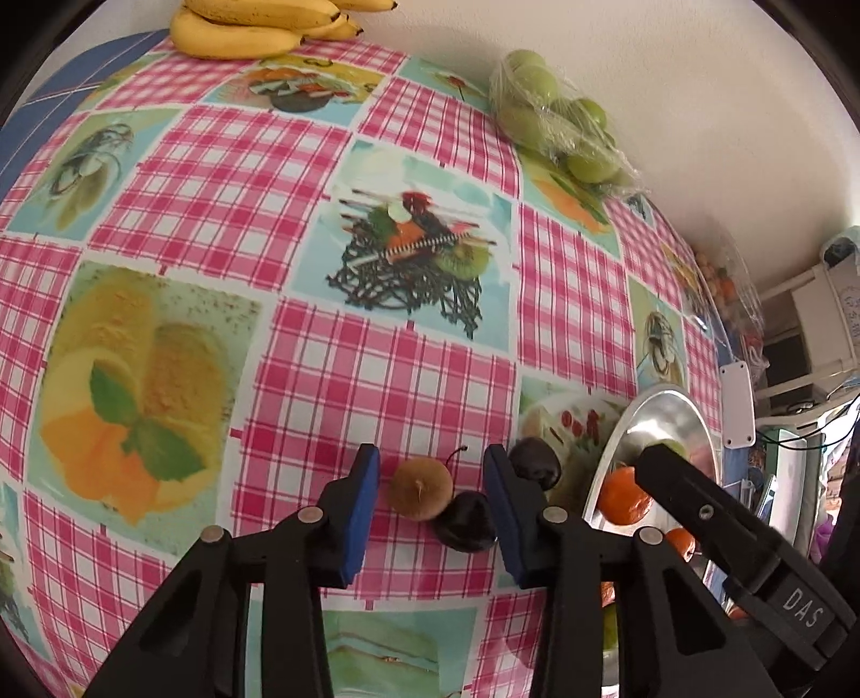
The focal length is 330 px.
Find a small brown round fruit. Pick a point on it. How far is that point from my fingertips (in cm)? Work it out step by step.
Where the fingertips would meet: at (427, 454), depth ≈ 13.1 cm
Small brown round fruit: at (420, 488), depth ≈ 11.6 cm
Forward = object depth - fingertip depth = 11.6 - 13.1 = -1.5 cm
Right of the fingertips ≈ -0.3 cm
Down from the fingertips ≈ 0.9 cm
Straight-line distance = √(forward² + right² + down²) = √((-1.5)² + (-0.3)² + 0.9²) = 1.8 cm
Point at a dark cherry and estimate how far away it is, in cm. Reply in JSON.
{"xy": [466, 521], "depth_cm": 12.2}
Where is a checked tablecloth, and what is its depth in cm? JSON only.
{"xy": [334, 354], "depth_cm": 13.7}
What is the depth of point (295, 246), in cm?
14.1
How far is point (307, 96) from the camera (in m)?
0.164
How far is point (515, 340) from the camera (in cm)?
17.9
